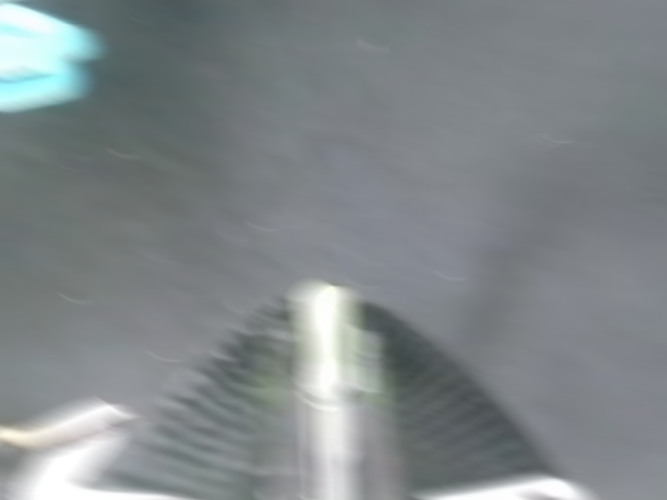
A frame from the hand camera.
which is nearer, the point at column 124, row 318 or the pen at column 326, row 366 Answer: The closer one is the pen at column 326, row 366.
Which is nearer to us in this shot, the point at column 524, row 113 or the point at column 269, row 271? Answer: the point at column 524, row 113
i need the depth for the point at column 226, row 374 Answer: It's 10.5cm away.
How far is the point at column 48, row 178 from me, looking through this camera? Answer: About 19.9cm from the camera.
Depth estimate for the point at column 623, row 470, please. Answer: Depth: 23.4cm.
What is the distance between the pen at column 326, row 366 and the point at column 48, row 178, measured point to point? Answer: I'd say 12.8cm.
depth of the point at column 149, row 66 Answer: It's 17.2cm away.
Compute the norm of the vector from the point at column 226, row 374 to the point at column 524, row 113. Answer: It's about 11.1cm.
